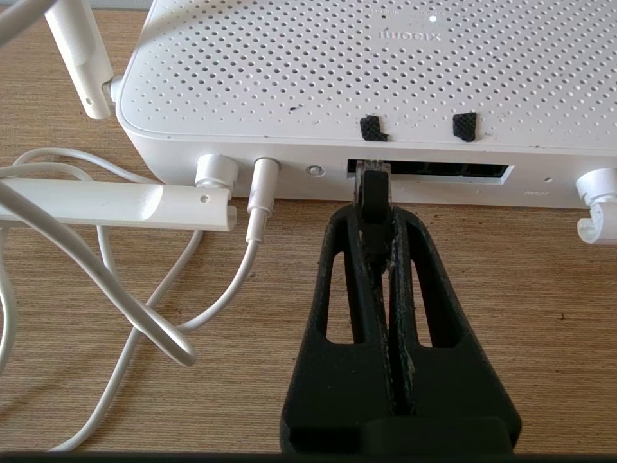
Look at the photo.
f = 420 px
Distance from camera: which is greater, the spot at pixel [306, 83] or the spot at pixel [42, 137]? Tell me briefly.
the spot at pixel [42, 137]

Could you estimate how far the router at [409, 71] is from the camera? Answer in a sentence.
The router at [409, 71] sits about 153 millimetres away.

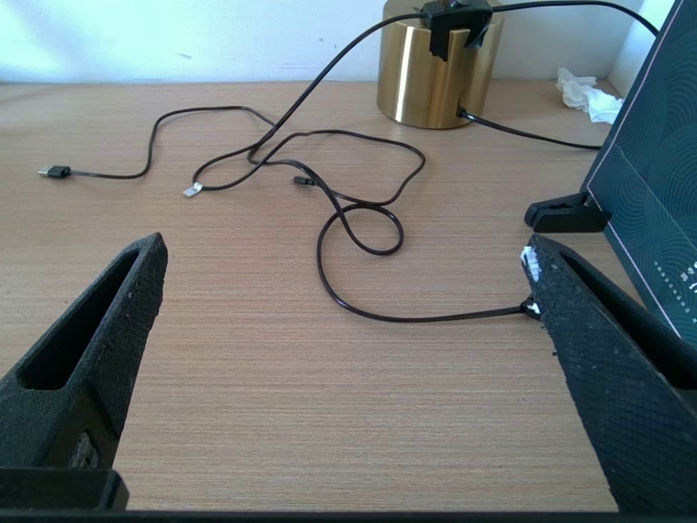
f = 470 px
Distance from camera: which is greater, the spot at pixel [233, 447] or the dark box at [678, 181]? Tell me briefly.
the dark box at [678, 181]

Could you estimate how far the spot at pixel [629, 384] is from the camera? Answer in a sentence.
The spot at pixel [629, 384] sits about 85 millimetres away.

